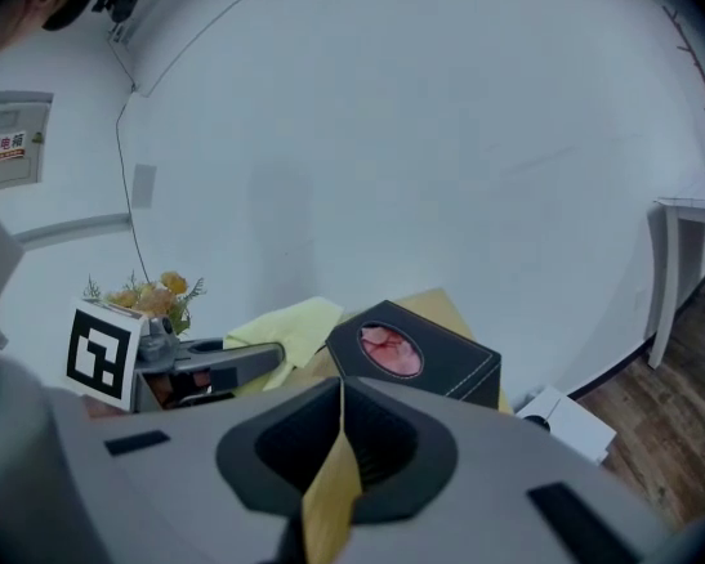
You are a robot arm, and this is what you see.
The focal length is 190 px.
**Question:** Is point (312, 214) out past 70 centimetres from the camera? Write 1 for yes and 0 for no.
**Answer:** 0

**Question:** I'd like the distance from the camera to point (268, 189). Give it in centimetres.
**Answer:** 49.6 centimetres

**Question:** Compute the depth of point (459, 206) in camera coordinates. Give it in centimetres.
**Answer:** 42.2 centimetres

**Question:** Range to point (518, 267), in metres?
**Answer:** 0.428 metres

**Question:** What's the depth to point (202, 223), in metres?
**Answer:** 0.571 metres

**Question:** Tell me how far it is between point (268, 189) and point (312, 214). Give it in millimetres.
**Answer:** 157 millimetres

